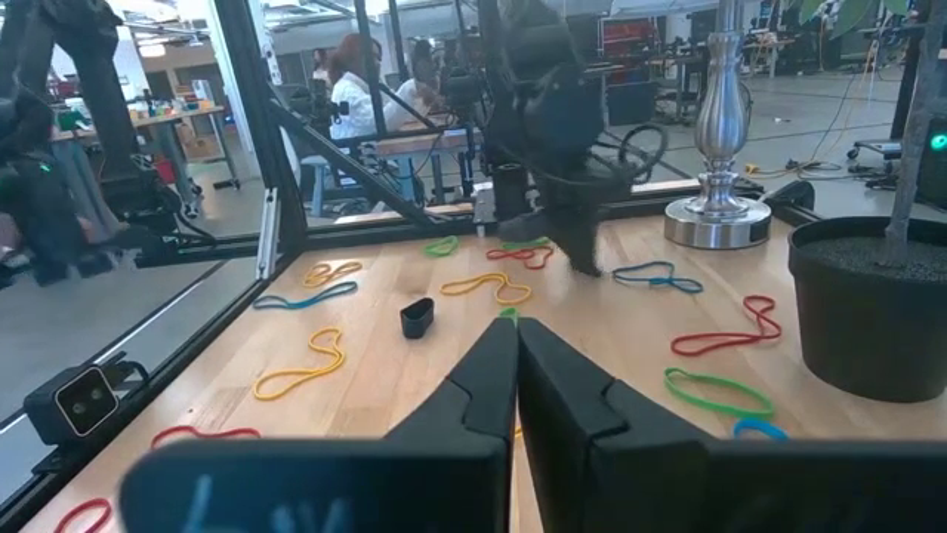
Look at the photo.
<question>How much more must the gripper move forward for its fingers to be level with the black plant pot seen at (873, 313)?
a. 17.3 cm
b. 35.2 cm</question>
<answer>a.</answer>
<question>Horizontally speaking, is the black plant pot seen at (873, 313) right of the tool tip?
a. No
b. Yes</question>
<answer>b.</answer>
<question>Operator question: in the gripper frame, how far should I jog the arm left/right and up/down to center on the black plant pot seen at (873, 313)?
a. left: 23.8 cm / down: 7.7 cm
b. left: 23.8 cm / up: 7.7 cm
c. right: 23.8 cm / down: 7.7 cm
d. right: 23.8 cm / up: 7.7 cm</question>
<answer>c.</answer>
